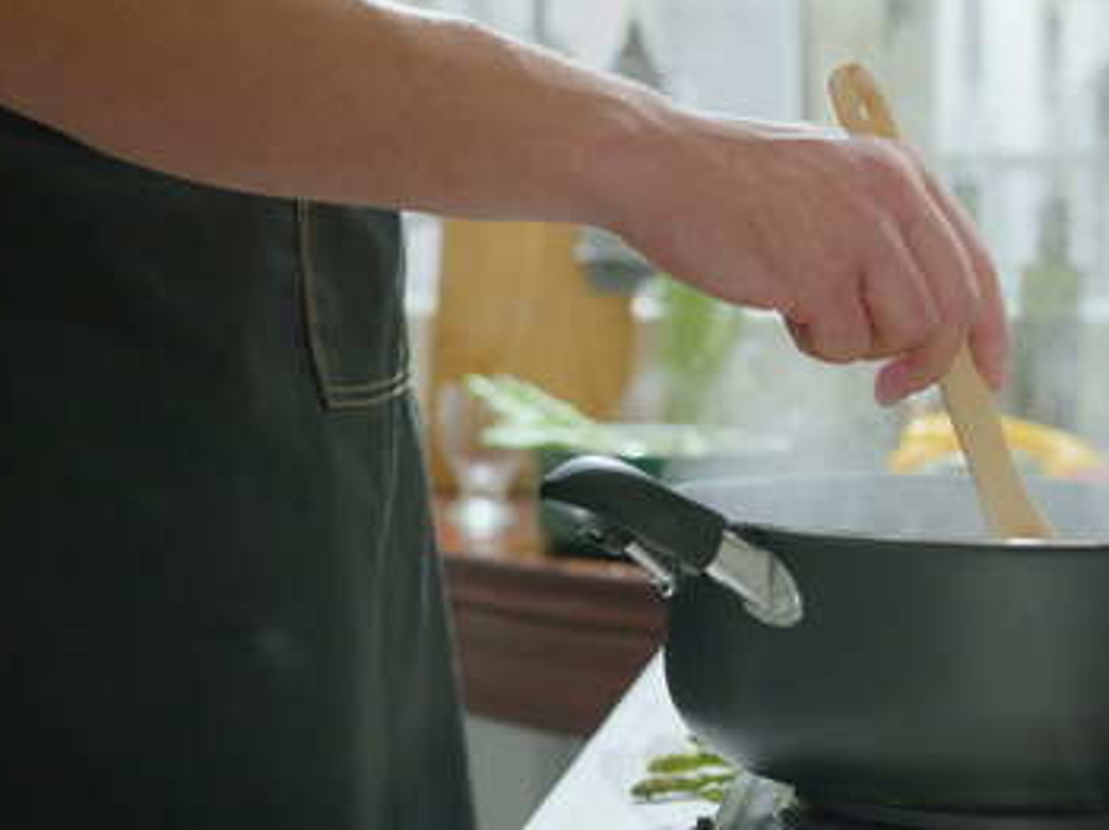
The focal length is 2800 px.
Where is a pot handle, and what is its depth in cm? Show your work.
Position in the image: (670, 533)
Edges: (552, 470), (800, 606)
Span in the image = sqrt((800 - 552)**2 + (606 - 470)**2) = 283 px
Actual span ~ 9.8 cm
Distance from the camera = focal length * actual span / span in the image = 2800 * 9.8 / 283 = 97.0 cm
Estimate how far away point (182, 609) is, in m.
1.276
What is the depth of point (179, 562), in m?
1.278
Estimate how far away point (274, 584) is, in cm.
131.3
